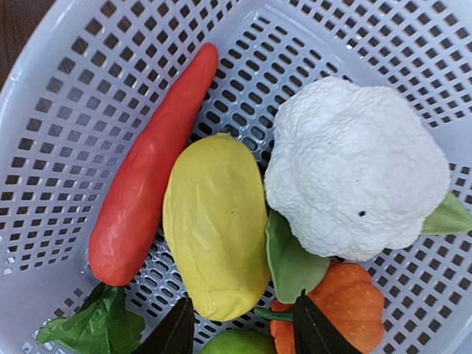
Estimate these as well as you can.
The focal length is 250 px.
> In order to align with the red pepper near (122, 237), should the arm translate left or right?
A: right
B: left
B
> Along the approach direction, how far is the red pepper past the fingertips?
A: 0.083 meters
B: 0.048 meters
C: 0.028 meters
B
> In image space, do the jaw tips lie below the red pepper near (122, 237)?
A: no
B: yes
B
